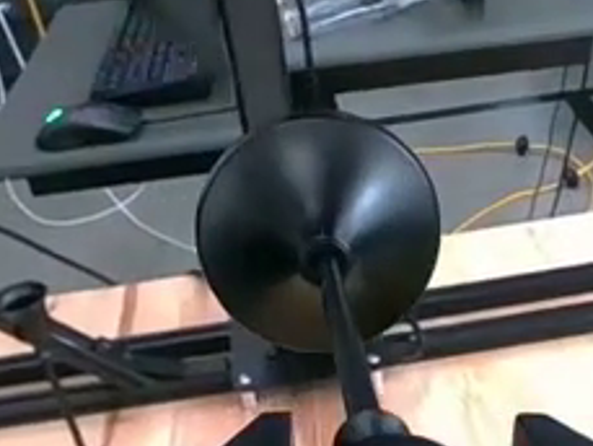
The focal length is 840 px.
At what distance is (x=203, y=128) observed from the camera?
41.70 inches

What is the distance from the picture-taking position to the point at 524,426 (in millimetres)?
98

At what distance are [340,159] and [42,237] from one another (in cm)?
268.7

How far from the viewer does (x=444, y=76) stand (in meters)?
1.009

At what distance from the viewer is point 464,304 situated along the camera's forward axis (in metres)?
0.767

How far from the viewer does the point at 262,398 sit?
2.321 feet

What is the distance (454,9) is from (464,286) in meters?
0.454

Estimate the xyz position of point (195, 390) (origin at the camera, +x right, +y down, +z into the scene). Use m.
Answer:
(-0.086, 0.145, 0.719)

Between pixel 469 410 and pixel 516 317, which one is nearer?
pixel 469 410

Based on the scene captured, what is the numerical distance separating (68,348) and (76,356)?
0.010 metres

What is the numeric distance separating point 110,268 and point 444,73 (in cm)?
172.8

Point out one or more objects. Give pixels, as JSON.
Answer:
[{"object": "black candle stick holder", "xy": [348, 328]}]

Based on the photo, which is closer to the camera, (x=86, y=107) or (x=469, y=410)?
(x=469, y=410)

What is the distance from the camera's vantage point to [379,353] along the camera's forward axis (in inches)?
28.05

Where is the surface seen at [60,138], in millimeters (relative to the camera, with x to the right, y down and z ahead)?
(-289, -101, 1061)

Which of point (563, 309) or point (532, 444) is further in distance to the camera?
point (563, 309)

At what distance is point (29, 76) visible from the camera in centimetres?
131.2

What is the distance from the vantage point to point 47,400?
730 mm
